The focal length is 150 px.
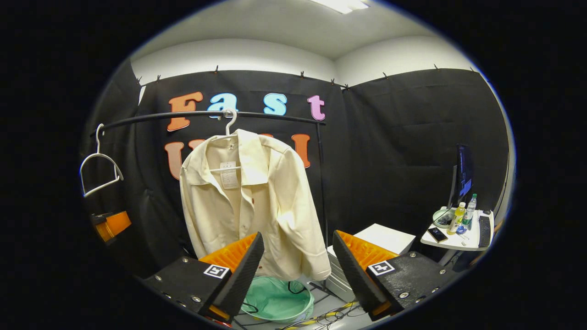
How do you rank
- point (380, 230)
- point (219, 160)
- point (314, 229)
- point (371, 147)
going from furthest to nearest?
point (371, 147) → point (380, 230) → point (219, 160) → point (314, 229)

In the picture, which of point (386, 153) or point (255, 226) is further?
point (386, 153)

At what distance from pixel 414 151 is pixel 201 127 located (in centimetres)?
163.7

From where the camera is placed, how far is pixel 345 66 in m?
1.782

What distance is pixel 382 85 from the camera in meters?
1.023

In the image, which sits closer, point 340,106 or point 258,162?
point 258,162

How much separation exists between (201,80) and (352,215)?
2.121m

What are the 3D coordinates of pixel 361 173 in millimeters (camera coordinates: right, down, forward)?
(690, 56, 1382)

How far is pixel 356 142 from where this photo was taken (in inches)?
56.08

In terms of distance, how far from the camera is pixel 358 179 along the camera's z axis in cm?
141.5

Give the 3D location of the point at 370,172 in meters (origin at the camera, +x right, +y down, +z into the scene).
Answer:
(0.747, 0.048, 1.294)

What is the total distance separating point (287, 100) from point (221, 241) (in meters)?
1.213

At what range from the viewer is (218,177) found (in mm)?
391

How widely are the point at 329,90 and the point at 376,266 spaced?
5.510ft

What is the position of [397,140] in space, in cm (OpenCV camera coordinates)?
(89.6, -27.9, 101.3)

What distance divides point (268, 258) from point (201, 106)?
1140mm

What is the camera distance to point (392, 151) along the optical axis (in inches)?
42.01

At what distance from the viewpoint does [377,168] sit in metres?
1.226

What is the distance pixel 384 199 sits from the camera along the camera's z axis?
45.20 inches

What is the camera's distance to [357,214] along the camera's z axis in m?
1.419

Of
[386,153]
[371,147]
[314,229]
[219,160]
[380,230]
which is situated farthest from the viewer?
[371,147]

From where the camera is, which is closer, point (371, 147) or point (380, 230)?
point (380, 230)

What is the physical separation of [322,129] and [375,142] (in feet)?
1.774
